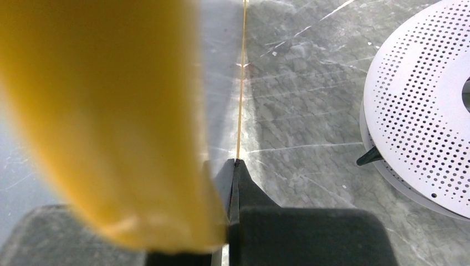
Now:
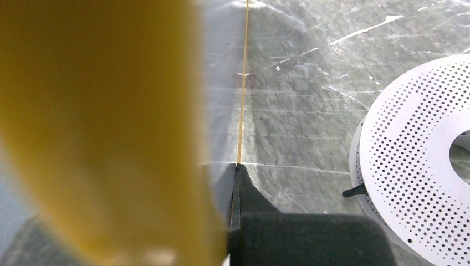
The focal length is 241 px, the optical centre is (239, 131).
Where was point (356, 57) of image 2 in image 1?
[350, 26]
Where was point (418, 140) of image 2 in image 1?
[425, 90]
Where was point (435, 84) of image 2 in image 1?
[434, 30]
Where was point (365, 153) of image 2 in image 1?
[371, 114]
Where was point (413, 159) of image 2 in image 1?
[423, 111]
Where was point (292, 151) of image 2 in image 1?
[300, 130]
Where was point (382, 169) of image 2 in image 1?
[392, 127]
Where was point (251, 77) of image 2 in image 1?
[250, 67]
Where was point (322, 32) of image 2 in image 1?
[313, 9]
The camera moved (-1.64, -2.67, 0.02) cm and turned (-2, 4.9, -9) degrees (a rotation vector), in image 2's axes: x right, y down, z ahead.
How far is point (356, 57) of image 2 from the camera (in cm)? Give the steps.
Same point in image 1: (350, 26)
Lens distortion: small
With the camera's turn undone = (350, 26) rotated by (2, -4.9, 9) degrees = (342, 37)
Disparity in y = 37 - 57 = -20 px
Pixels from centre = 37 - 131 = -94 px
Depth = (focal length * move down - pixels from centre * move ahead) / disparity = (241 * (-2.67) - (-94) * 0.02) / (-20) = (-643.47 - (-1.88)) / (-20) = -641.59 / (-20) = 32.1 cm
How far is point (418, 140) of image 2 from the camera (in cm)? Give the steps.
Same point in image 1: (425, 90)
Lens distortion: small
With the camera's turn undone = (425, 90) rotated by (2, -4.9, 9) degrees = (399, 111)
Disparity in y = 111 - 140 = -29 px
Pixels from centre = 111 - 131 = -20 px
Depth = (focal length * move down - pixels from centre * move ahead) / disparity = (241 * (-2.67) - (-20) * 0.02) / (-29) = (-643.47 - (-0.4)) / (-29) = -643.07 / (-29) = 22.2 cm
